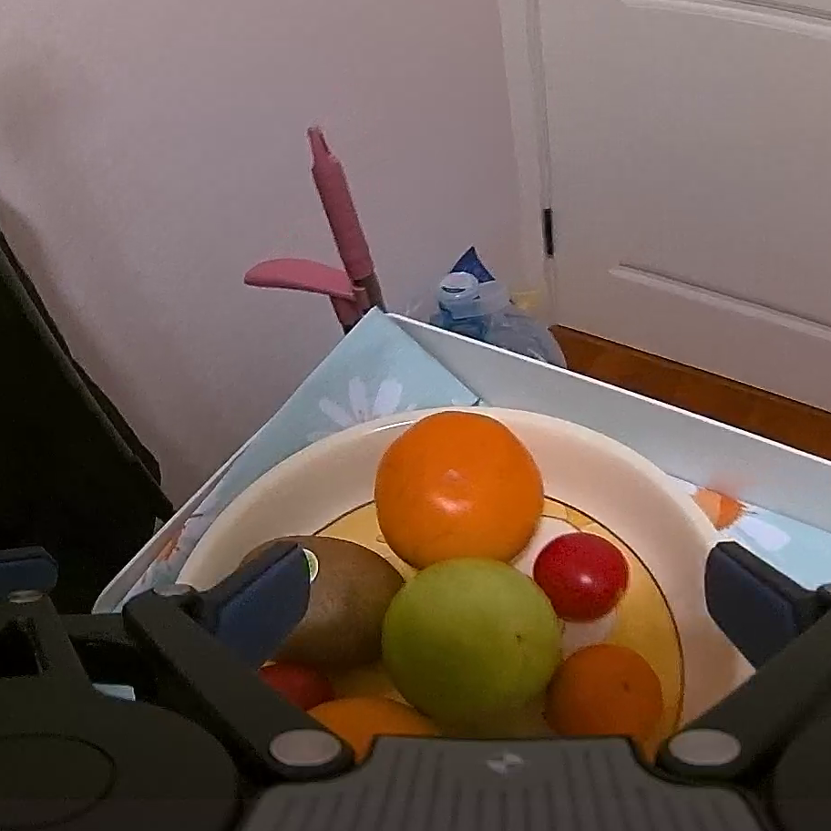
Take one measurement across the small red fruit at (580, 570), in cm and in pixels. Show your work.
Actual size: about 3.1 cm
Edge pixels: (557, 536), (608, 611)
Size in pixels = sqrt((608 - 557)^2 + (611 - 536)^2) = 91 px
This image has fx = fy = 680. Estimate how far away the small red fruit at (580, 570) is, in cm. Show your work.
Depth = focal length * actual size / size in pixels = 680 * 3.1 / 91 = 23.2 cm
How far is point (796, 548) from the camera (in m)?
0.247
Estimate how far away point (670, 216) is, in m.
1.187
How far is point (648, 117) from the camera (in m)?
1.075
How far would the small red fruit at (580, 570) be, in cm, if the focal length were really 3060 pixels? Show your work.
Depth = focal length * actual size / size in pixels = 3060 * 3.1 / 91 = 104.2 cm
